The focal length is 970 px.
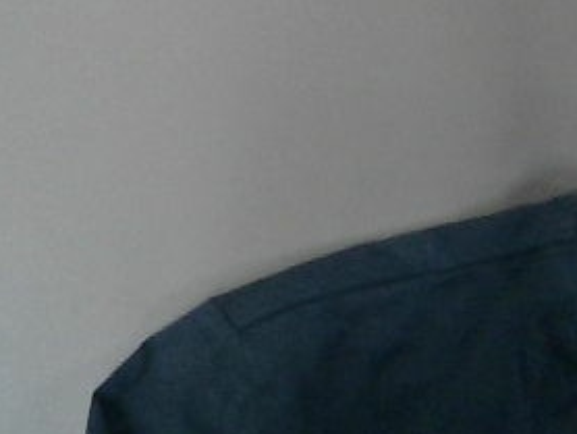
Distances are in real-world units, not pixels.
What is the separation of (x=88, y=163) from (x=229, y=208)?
2.06 inches

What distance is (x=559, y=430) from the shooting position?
341mm

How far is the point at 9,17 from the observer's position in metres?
0.336

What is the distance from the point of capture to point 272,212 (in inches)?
13.49

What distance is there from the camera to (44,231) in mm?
328

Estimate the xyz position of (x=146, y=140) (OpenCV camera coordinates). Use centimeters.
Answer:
(-5.0, -2.7, 33.8)

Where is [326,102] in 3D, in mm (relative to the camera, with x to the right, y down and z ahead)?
(14, -41, 350)

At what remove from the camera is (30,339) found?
1.060ft

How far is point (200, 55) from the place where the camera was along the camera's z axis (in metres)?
0.346

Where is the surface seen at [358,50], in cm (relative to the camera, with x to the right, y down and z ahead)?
(2.5, -6.0, 35.4)

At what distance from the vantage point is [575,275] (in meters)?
0.347

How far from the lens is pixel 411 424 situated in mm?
331

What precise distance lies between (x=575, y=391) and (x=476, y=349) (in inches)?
1.40

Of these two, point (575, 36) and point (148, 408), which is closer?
point (148, 408)

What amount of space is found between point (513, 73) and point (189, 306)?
14.4 centimetres

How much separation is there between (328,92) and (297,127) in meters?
0.017

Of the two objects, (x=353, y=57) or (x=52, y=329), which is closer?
(x=52, y=329)

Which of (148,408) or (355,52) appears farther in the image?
(355,52)

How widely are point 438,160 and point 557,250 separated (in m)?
0.049

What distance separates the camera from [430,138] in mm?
355

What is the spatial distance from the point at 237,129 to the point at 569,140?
119 mm
